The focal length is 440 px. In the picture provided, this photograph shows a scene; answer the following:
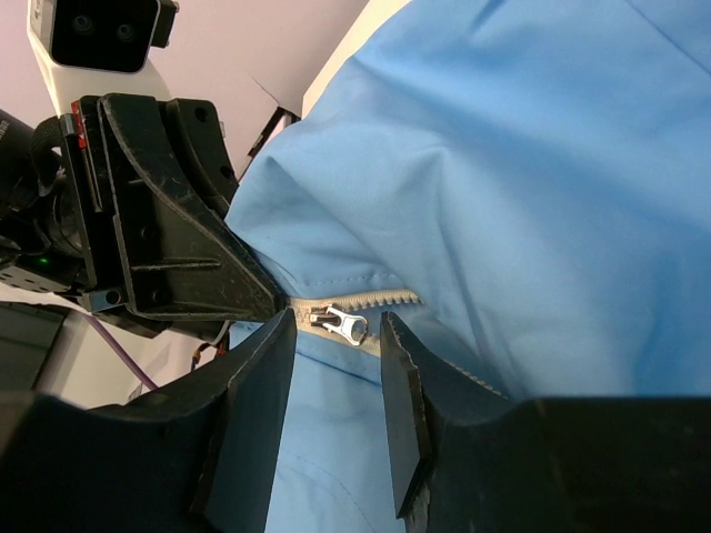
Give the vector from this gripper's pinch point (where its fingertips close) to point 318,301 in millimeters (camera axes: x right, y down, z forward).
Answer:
(-9, -5, 26)

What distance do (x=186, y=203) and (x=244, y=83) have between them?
0.460 metres

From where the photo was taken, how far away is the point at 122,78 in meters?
0.212

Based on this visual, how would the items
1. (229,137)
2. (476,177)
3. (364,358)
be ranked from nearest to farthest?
1. (476,177)
2. (364,358)
3. (229,137)

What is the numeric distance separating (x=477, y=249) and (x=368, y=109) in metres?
0.060

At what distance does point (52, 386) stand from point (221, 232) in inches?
90.04

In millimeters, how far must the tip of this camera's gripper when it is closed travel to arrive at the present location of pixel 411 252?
39

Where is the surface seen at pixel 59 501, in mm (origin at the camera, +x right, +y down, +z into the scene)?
(-25, 19, 36)

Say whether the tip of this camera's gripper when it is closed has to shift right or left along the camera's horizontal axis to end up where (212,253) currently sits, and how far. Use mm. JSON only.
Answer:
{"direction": "left", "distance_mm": 55}

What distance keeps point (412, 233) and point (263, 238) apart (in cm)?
7.3

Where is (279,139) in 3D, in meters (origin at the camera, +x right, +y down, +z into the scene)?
(-0.026, -0.046, 0.149)

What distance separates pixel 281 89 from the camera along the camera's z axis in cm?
59.0

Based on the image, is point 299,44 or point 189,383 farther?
point 299,44

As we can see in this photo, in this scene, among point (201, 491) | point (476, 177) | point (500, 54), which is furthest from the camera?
point (500, 54)

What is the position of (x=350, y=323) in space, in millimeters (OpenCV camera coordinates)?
(-2, 20, 169)

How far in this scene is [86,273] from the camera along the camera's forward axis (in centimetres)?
30.4

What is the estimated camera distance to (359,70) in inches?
6.19

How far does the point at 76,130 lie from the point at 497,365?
0.655ft

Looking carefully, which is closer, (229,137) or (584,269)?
(584,269)

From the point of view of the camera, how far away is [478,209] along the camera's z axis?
11.0cm

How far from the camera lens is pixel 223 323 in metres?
0.416

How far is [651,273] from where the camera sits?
0.101m

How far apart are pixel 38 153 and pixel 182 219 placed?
10.8cm

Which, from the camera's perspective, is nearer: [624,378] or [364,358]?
[624,378]

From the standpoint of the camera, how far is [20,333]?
6.462 feet

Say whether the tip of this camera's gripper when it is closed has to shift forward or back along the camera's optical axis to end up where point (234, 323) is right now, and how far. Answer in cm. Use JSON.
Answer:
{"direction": "forward", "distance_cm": 6.1}

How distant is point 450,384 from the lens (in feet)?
0.284
